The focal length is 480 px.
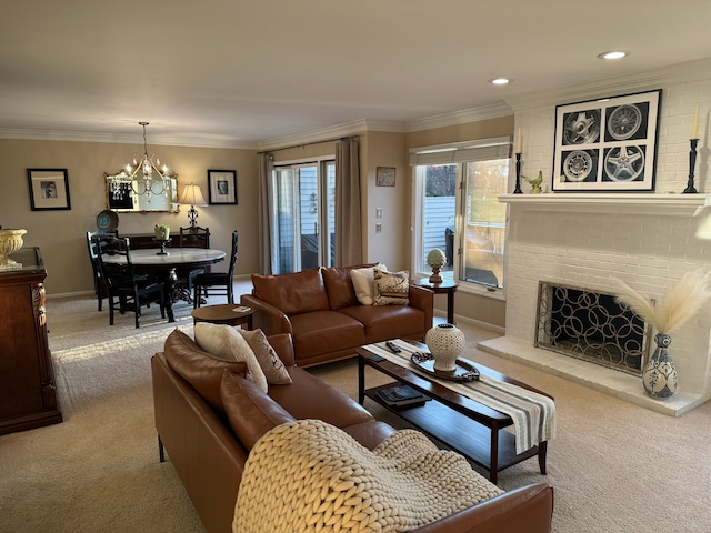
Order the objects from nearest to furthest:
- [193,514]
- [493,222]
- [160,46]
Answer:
[193,514]
[160,46]
[493,222]

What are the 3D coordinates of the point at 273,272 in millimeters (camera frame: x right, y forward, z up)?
(-1449, 8531, -108)

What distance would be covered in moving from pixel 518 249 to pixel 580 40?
7.36ft

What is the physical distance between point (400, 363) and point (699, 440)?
6.33 feet

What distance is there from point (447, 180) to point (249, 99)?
8.19 feet

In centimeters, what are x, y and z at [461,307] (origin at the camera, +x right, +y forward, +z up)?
(126, 573, -48)

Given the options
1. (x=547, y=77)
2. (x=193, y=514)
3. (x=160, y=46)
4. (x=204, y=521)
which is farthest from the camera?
(x=547, y=77)

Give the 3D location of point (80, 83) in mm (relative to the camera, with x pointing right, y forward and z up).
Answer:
(-2256, 3943, 1499)

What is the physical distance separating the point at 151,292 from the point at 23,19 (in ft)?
11.8

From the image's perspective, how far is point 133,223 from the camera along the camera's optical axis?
7.63 meters

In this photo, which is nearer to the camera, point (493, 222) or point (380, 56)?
point (380, 56)

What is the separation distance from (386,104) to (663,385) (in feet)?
11.4

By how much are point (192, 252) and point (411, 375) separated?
4.38 meters

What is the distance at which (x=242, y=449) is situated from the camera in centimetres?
161

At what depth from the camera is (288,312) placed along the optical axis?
4.22 meters

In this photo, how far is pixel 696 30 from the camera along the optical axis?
2678mm

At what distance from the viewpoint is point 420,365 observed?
9.64 ft

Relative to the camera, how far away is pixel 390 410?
297cm

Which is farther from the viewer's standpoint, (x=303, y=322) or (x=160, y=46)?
(x=303, y=322)

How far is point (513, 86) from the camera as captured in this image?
4.07 meters

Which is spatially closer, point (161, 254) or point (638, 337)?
point (638, 337)

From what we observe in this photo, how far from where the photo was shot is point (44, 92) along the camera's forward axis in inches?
168

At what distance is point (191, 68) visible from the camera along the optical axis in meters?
3.47
